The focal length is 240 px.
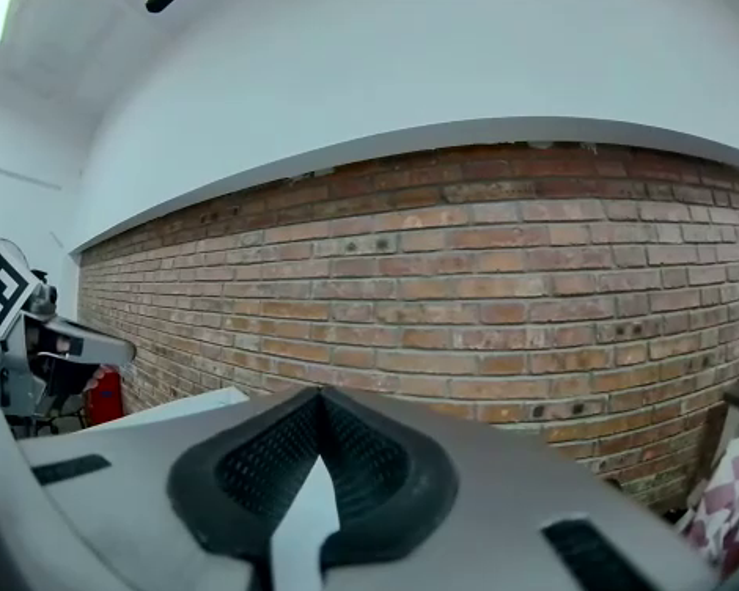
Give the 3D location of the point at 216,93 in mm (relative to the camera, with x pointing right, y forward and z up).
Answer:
(-557, 586, 769)

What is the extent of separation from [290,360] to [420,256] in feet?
1.518

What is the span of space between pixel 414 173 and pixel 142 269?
137.8 cm

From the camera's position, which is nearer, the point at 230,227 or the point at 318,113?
the point at 318,113

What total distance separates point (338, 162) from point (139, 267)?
124.3 cm

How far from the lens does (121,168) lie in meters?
0.814

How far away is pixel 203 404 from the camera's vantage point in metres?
0.537

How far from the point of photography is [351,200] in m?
0.623

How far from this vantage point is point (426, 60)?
0.409 meters

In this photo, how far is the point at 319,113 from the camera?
48.3cm

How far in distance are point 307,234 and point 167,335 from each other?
0.817 m

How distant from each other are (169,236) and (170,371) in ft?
2.082

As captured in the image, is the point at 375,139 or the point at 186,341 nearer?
the point at 375,139

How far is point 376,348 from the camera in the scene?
0.602 metres

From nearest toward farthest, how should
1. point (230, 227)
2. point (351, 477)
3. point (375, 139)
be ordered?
point (351, 477), point (375, 139), point (230, 227)

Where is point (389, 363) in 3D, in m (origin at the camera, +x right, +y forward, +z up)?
(0.051, 0.594, -0.170)

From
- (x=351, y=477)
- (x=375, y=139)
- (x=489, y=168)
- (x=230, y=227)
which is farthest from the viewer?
(x=230, y=227)

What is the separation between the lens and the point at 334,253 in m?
0.633

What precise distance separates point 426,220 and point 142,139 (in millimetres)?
1513

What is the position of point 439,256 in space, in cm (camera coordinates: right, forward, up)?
(17.0, 56.8, 9.0)

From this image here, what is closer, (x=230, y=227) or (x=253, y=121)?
(x=253, y=121)

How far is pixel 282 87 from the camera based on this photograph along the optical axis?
0.508 m

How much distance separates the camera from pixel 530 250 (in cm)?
51.5
